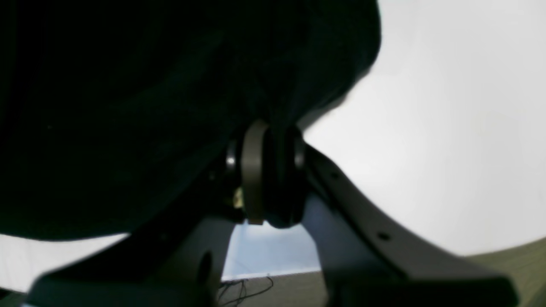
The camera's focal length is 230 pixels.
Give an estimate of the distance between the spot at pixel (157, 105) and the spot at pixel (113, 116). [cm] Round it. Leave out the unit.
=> 3
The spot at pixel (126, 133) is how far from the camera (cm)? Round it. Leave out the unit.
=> 15
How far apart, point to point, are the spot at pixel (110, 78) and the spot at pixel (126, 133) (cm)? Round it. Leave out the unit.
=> 4
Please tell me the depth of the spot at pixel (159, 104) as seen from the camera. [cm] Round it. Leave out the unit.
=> 15
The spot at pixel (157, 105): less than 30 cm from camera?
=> Yes
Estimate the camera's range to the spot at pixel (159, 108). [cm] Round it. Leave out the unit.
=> 15
